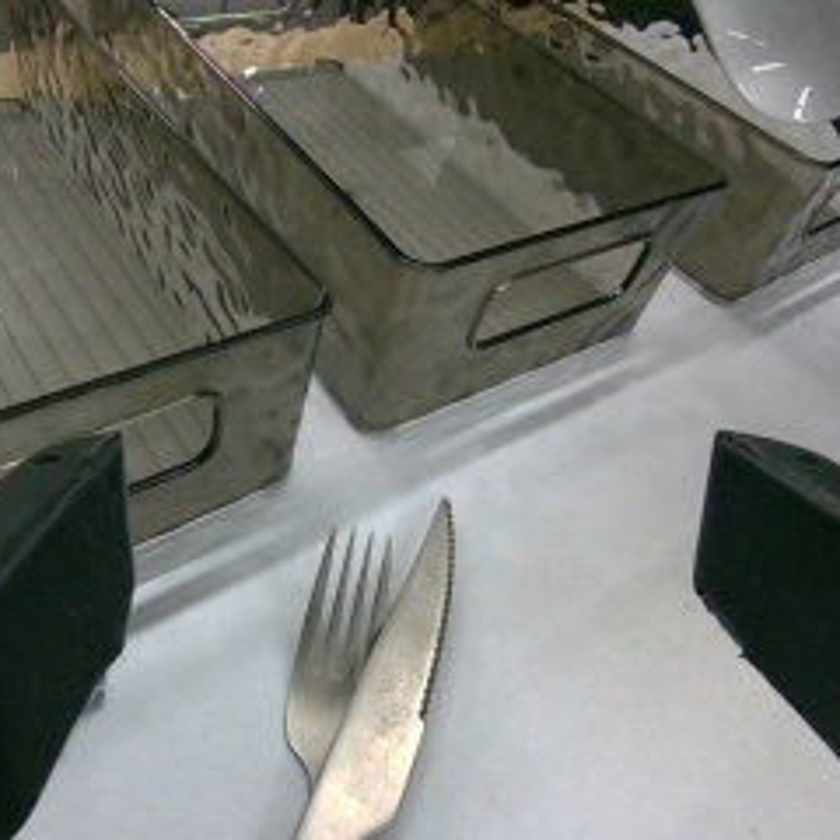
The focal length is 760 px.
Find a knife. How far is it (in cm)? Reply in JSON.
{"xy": [376, 750], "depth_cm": 18.8}
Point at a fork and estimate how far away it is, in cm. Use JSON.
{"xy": [344, 621], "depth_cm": 22.1}
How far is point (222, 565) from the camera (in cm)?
22.7
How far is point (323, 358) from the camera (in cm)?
27.3
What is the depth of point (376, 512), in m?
0.249
